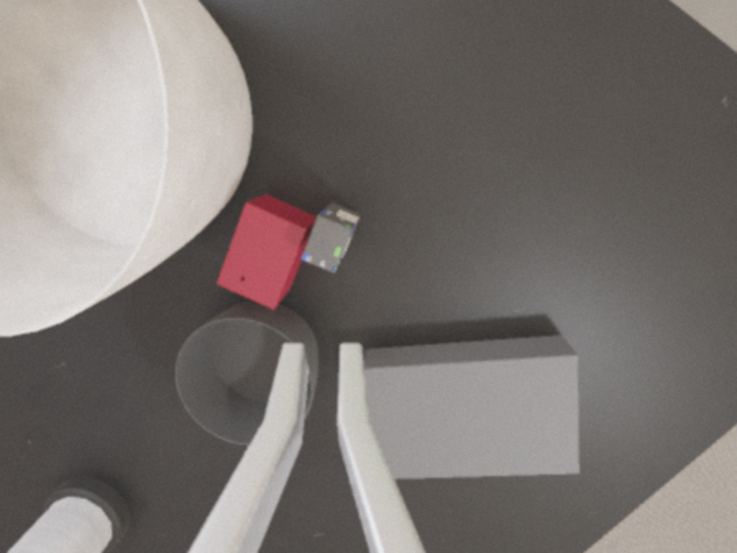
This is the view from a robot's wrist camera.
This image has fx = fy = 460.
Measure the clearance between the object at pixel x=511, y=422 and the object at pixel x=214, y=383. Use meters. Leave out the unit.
0.040

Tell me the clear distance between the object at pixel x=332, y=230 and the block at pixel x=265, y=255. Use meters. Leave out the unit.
0.006

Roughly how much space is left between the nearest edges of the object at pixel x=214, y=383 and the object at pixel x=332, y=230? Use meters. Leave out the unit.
0.065

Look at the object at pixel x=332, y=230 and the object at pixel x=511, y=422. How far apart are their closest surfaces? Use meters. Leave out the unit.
0.094

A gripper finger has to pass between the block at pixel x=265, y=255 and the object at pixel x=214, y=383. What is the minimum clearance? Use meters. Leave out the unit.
0.011

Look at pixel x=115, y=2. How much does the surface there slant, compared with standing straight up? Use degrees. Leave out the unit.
90

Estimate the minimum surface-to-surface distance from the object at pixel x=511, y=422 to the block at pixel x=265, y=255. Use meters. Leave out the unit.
0.090

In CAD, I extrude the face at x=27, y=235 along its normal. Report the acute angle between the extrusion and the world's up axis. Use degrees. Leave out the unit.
82

